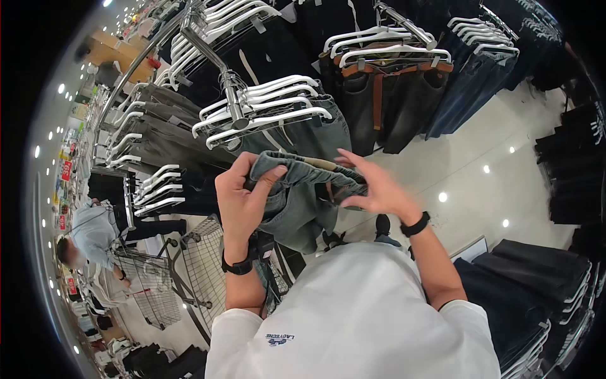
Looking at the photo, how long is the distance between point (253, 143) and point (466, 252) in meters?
1.701

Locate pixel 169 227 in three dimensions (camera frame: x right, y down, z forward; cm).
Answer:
(-176.9, 28.7, 174.4)

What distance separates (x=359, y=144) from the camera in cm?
119.3

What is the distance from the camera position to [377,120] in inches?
32.38

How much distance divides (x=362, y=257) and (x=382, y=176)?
0.592ft

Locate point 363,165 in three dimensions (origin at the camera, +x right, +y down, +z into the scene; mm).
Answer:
(79, -71, 357)

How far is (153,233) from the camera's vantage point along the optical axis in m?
1.609

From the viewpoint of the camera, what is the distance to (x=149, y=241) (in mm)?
1962

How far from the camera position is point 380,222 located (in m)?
1.436

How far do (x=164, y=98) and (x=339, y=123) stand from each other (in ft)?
2.579

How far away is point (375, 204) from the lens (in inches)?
14.14

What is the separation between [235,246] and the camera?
25.9 centimetres

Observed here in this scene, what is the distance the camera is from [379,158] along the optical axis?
4.823 feet

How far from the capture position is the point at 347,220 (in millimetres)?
1481

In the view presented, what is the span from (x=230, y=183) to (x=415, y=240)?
35.8cm

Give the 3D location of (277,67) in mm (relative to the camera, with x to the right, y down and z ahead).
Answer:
(-139, -429, 493)

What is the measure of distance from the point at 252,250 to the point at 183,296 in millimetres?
2283
